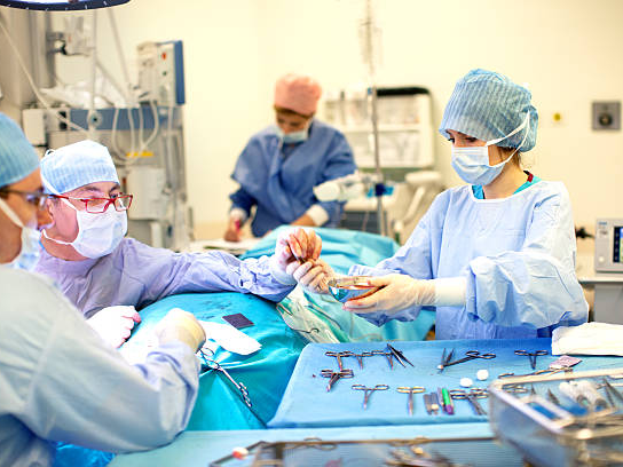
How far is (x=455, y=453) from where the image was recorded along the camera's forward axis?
1054 millimetres

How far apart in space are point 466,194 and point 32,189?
120 centimetres

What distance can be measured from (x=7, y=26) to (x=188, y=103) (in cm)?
207

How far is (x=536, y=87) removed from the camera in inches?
164

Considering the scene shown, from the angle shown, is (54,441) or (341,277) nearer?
(54,441)

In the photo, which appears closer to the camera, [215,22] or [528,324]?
[528,324]

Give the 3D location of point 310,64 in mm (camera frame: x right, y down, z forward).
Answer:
(-4, -1256, 4849)

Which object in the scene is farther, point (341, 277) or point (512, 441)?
point (341, 277)

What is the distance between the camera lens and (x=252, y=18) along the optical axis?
485 cm

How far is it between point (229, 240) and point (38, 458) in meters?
2.38

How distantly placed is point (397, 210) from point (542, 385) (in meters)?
2.90

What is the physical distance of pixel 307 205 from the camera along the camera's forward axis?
143 inches

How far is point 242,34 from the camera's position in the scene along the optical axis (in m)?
4.81

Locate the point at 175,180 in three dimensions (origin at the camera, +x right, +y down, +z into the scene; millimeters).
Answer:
(-694, -272, 3348)

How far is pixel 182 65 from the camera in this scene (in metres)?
3.17

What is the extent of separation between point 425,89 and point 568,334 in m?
3.02

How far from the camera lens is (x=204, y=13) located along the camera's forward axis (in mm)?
4609

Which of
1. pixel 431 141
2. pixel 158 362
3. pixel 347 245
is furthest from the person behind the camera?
pixel 431 141

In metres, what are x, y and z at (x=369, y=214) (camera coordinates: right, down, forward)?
(0.38, -0.12, 4.28)

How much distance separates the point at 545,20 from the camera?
4101 mm

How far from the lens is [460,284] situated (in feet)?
5.37

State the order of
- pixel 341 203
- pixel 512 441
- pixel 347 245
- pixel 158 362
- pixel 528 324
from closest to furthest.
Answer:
pixel 512 441 → pixel 158 362 → pixel 528 324 → pixel 347 245 → pixel 341 203

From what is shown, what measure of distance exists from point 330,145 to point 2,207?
2642mm
